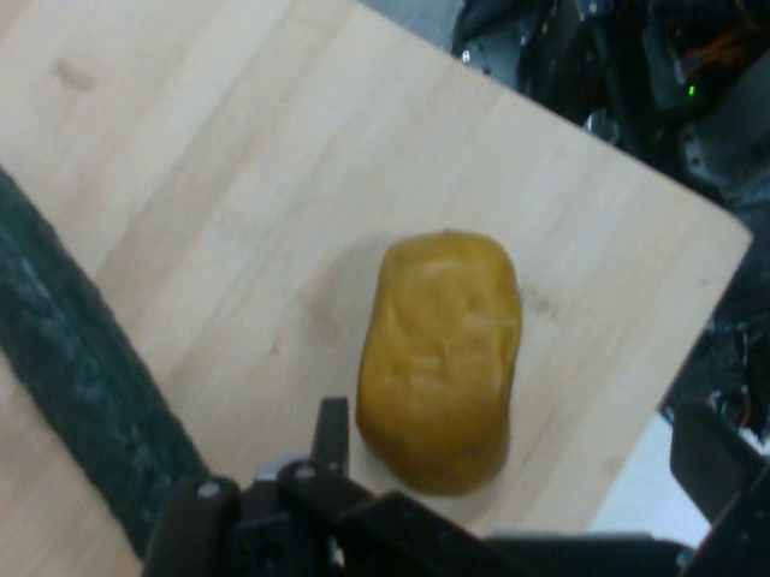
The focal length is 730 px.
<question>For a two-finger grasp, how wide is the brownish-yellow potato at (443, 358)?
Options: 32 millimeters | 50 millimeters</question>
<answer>50 millimeters</answer>
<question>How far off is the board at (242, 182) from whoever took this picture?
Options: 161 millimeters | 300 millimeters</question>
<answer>300 millimeters</answer>
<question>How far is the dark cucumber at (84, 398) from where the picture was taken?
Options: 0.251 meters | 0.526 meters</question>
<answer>0.251 meters</answer>
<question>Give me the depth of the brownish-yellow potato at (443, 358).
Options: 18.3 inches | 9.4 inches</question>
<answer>9.4 inches</answer>
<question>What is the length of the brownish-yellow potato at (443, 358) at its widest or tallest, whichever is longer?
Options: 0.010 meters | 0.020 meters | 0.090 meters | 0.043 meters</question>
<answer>0.090 meters</answer>
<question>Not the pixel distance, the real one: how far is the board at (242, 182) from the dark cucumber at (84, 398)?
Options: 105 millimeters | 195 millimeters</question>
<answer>105 millimeters</answer>
